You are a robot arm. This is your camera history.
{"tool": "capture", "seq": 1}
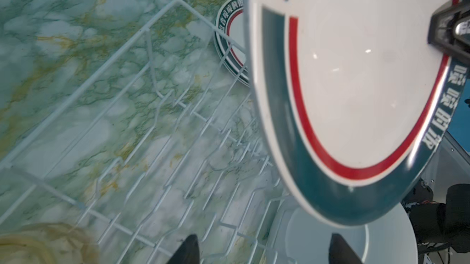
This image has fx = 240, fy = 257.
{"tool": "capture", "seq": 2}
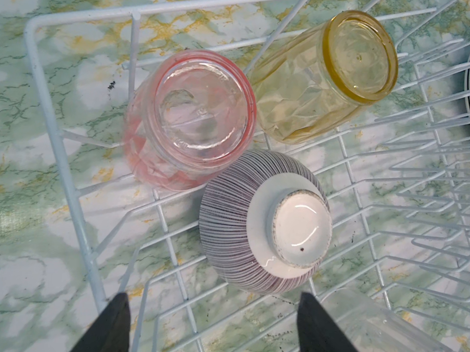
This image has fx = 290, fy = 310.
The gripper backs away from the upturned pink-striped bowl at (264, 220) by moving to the left.
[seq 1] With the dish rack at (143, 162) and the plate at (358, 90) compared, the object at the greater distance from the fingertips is the dish rack.
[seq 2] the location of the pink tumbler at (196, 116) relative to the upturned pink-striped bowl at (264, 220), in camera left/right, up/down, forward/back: 4.4 centimetres to the left, 6.3 centimetres up and 4.9 centimetres back
